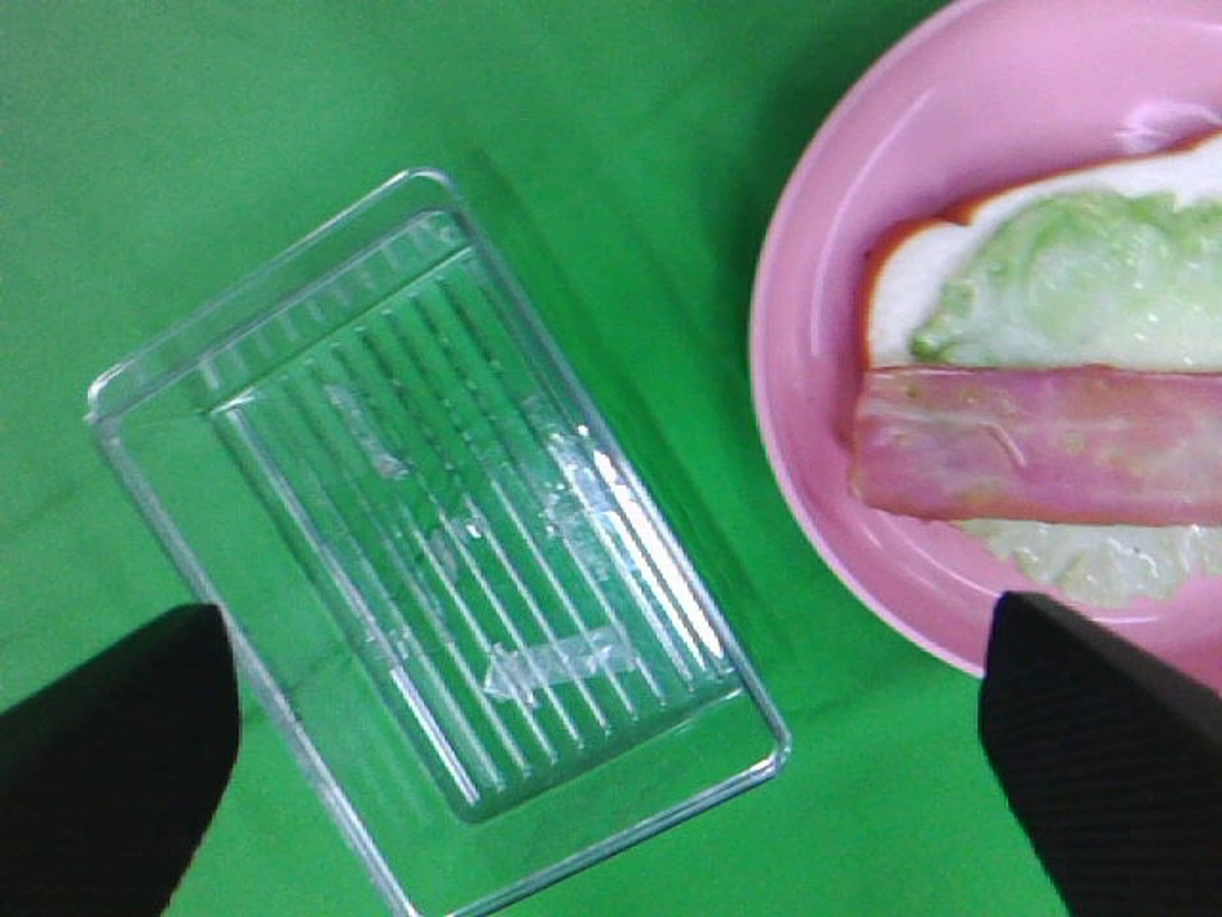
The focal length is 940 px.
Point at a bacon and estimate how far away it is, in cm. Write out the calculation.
Pixel: (1075, 444)
Edges: (1036, 517), (1040, 368)
Size in the image = √((1040 − 1036)² + (517 − 368)²) = 149 px
True size ≈ 4.2 cm
Depth = focal length × true size / size in the image = 940 × 4.2 / 149 = 26.5 cm
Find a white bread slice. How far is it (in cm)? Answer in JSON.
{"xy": [909, 276], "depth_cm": 26.9}
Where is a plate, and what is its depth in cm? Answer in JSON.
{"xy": [999, 94], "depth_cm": 27.1}
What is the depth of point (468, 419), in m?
0.316
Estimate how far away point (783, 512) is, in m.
0.307
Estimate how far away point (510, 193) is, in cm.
30.3
